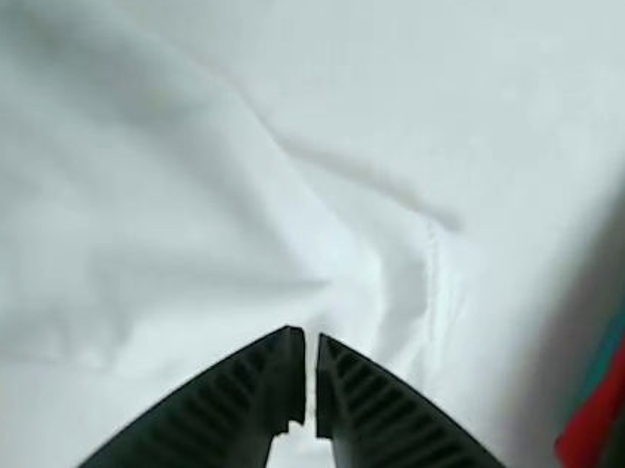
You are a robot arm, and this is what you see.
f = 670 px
Question: For the log: distance between the surface at <362, 320> and the surface at <209, 286> (mm)? Reply in plain English.
Answer: Taking depth into account, the surface at <362, 320> and the surface at <209, 286> are 54 mm apart.

Question: closer to camera: the surface at <532, 376> or the surface at <410, 416>? Reply in plain English.
Answer: Out of the surface at <532, 376> and the surface at <410, 416>, closest to the camera is the surface at <410, 416>.

Question: Judging from the image, how far is the surface at <70, 362> from the surface at <71, 461> (mm)? Reply in plain English.
Answer: The Euclidean distance from the surface at <70, 362> to the surface at <71, 461> measures 34 mm.

Question: Work out how far the surface at <410, 416> is from the surface at <532, 376>. Report lengths in mm. Reply in plain English.
Answer: The direct distance between the surface at <410, 416> and the surface at <532, 376> works out to 148 mm.

